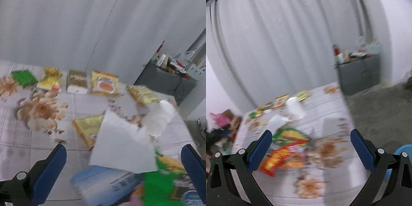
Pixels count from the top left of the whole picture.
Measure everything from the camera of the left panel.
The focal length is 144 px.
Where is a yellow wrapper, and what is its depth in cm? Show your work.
Location: (89, 128)
Edge pixels: (72, 123), (98, 132)
Size in the image = √((98 - 72)² + (132 - 123)²) = 28 px
True size ≈ 6.2 cm
Depth = focal length · true size / size in the image = 144 · 6.2 / 28 = 31.9 cm
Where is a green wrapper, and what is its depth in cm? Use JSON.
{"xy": [164, 198], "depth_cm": 17.3}
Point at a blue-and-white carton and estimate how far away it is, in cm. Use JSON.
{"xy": [106, 186], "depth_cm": 20.7}
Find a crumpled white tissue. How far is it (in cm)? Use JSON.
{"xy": [159, 118], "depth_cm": 36.4}
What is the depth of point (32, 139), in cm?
23.5
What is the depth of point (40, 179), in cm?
6.3
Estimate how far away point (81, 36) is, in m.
0.833
